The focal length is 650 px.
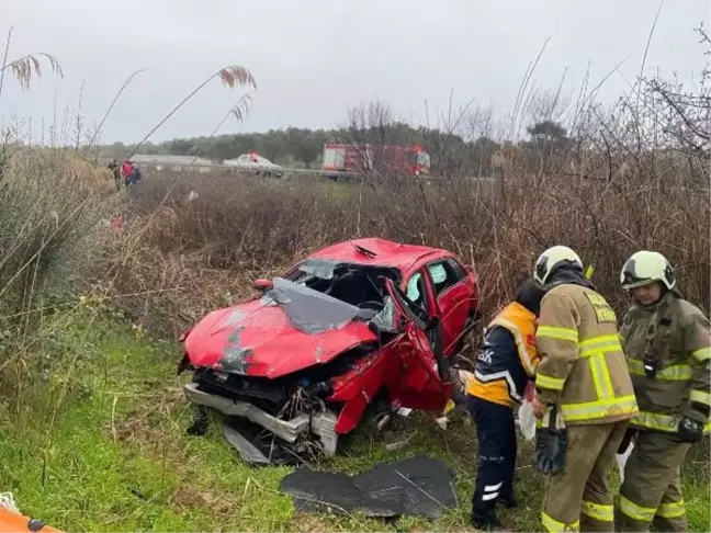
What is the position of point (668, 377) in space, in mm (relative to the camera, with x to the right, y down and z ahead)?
(1914, 680, 3957)

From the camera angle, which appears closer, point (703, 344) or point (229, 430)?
point (703, 344)

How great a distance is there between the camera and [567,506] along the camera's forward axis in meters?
3.68

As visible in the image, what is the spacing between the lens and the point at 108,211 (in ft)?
24.1

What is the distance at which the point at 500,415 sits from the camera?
4.30 m

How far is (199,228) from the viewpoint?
44.1 feet

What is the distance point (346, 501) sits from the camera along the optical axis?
440 cm

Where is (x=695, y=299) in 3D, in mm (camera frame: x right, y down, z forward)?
(3167, 312, 6039)

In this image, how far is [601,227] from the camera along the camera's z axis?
6922 millimetres

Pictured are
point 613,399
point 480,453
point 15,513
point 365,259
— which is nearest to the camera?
point 15,513

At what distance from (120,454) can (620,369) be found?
11.5 feet

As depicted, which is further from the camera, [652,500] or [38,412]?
[38,412]

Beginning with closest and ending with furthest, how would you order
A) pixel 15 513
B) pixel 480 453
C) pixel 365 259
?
1. pixel 15 513
2. pixel 480 453
3. pixel 365 259

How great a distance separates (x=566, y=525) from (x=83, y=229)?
195 inches

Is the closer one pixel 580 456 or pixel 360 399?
pixel 580 456

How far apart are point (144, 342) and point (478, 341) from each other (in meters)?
3.91

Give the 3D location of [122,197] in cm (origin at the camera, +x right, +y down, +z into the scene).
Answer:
(-286, -84, 795)

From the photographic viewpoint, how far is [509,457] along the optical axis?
173 inches

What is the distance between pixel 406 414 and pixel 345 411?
3.89 ft

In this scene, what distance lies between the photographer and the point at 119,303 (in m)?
8.44

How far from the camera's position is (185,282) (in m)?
9.19

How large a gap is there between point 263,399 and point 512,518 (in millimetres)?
2009

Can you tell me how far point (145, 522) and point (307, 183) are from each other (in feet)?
41.6
